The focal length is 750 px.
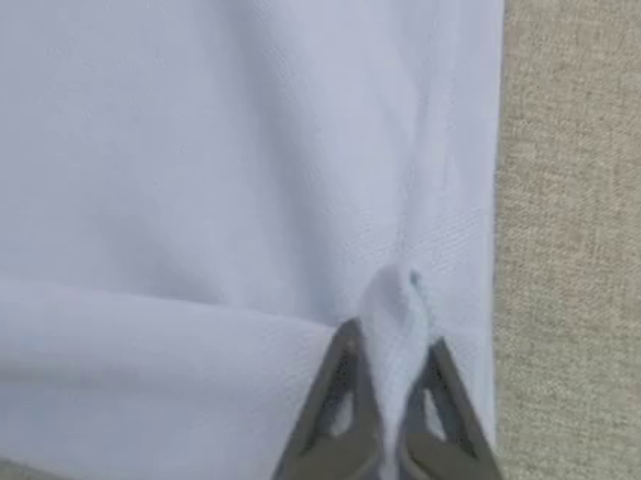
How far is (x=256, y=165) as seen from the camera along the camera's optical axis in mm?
168

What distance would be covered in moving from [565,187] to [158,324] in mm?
98

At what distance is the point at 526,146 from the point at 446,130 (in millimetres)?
26

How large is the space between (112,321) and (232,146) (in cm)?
4.9

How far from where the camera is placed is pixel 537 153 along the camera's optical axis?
7.10 inches

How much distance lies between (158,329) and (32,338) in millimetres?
25

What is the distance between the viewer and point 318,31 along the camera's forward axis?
0.593ft

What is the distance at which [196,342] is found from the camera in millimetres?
143

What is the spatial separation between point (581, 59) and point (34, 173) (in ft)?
0.456

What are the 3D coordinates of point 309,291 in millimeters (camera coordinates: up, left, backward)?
(-10, 2, -149)

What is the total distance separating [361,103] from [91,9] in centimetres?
8.1

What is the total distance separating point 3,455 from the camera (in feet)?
0.505

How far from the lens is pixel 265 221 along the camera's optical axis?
0.160 meters

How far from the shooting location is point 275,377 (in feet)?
0.450

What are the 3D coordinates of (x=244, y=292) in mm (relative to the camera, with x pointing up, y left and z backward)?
(-11, 15, -152)

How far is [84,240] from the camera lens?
16.5cm

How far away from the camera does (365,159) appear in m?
0.162

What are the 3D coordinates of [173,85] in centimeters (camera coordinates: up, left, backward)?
(3.7, 3.5, -18.4)
